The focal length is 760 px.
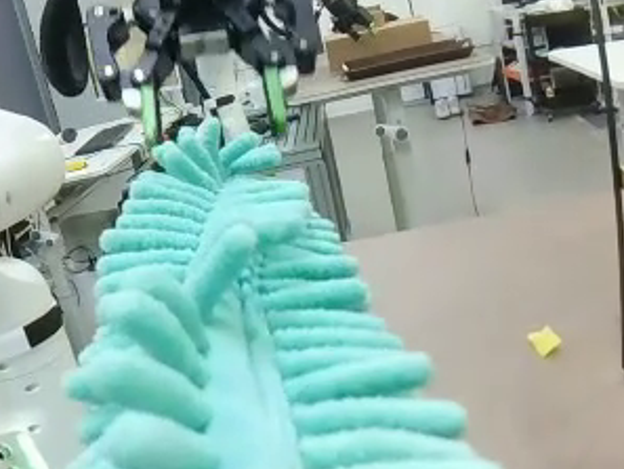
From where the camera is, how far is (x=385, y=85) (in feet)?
6.75

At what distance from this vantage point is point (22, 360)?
2.358 ft

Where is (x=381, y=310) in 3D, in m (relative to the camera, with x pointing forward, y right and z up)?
(0.732, 0.068, -0.073)

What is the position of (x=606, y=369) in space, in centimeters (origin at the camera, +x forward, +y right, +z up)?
(54.4, 22.7, -10.0)

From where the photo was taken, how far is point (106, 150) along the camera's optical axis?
99.91 inches

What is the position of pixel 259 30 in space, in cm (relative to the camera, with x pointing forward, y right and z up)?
(44.2, -3.0, 12.2)

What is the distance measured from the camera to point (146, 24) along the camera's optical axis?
1.460 feet

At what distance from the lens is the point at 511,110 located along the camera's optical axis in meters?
5.42

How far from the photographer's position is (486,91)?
6268mm

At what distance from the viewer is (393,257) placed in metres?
0.85

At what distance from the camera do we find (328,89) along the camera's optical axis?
7.137ft

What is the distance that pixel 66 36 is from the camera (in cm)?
51.9
